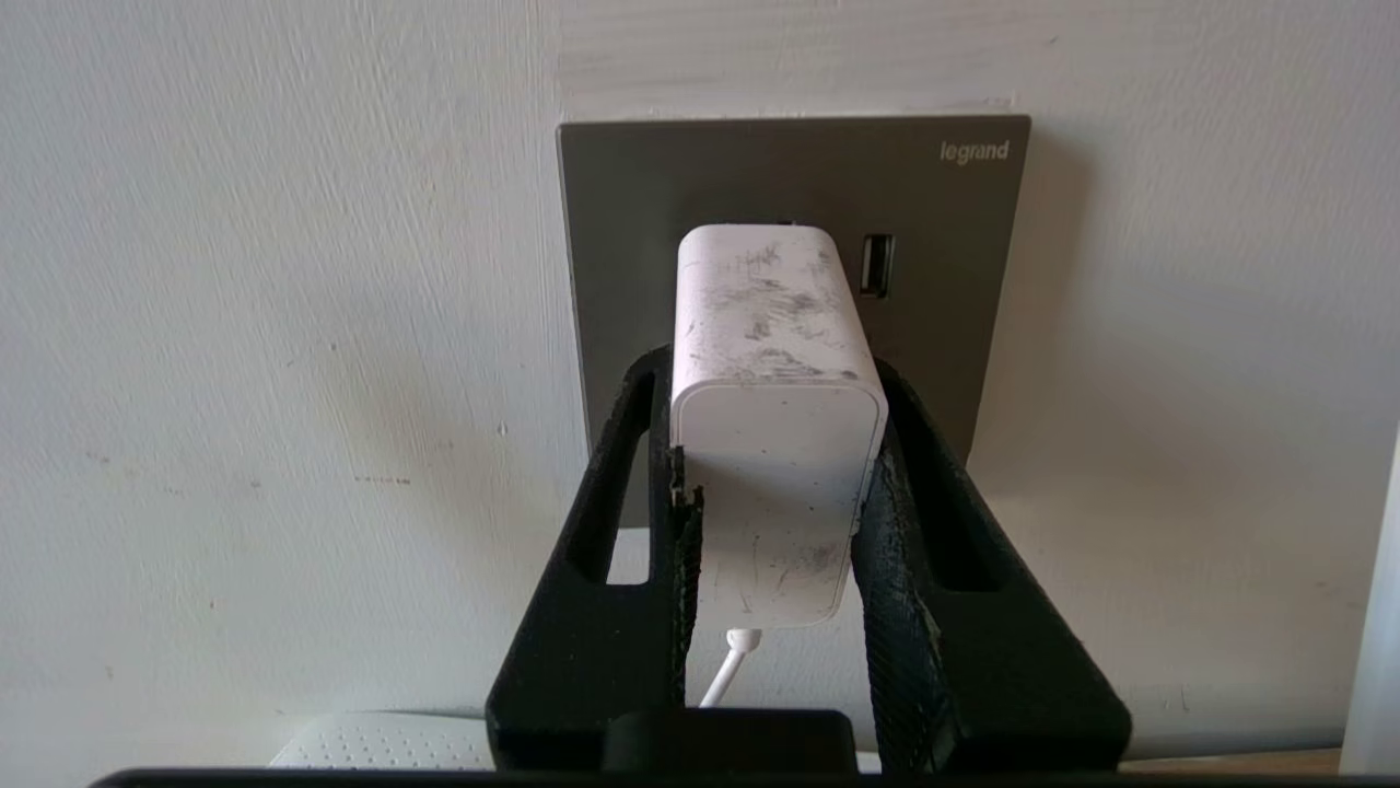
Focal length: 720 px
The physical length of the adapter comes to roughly 0.074m.
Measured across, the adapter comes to 0.030m.
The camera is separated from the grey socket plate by 0.139m.
